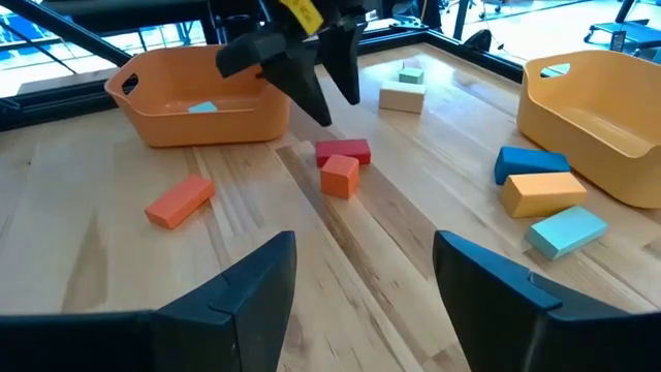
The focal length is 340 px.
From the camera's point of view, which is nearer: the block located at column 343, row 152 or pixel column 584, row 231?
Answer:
pixel column 584, row 231
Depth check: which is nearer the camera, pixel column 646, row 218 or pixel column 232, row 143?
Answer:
pixel column 646, row 218
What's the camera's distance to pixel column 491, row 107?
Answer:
approximately 47.7 cm
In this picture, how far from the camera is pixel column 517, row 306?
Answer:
approximately 6.4 cm
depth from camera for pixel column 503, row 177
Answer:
approximately 34.2 cm
